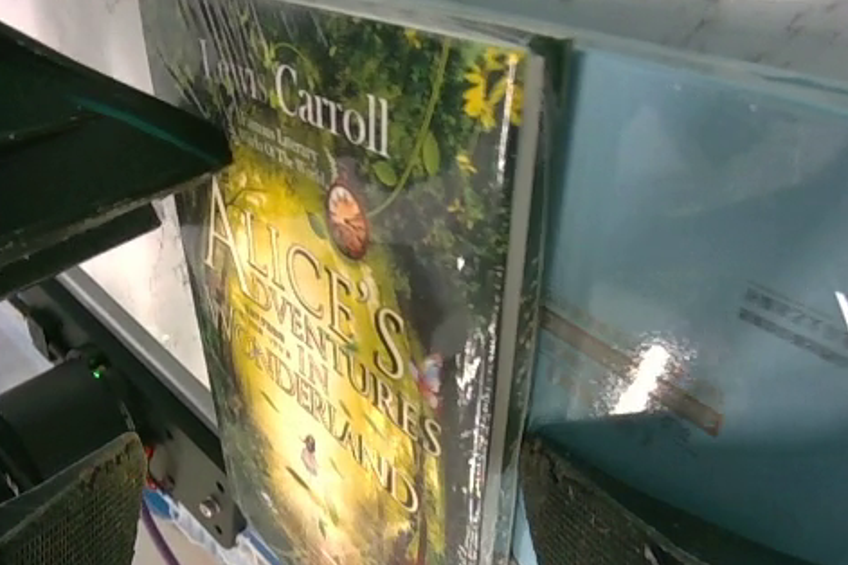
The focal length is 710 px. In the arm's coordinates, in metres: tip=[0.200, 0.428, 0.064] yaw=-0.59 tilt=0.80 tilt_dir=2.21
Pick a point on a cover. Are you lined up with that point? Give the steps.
Cover: pixel (357, 245)
Spot straight below the gripper: (395, 403)
Gap right in the image ~ -0.013 m
Gap up in the image ~ 0.034 m
Image right, in the arm's axes = (cos(yaw), sin(yaw)) = (cos(-0.59), sin(-0.59)) = (0.831, -0.556)
Image up, in the arm's axes = (-sin(yaw), cos(yaw)) = (0.556, 0.831)
Move = gap right * image right + gap up * image up = -0.013 * (0.831, -0.556) + 0.034 * (0.556, 0.831) = (0.008, 0.035) m
Target = tip + move = (0.200, 0.428) + (0.008, 0.035) = (0.208, 0.463) m
Distance to move = sqrt(0.008**2 + 0.035**2) = 0.036 m
Lined up (within 0.02 m)? 0.036 >= 0.02, so no
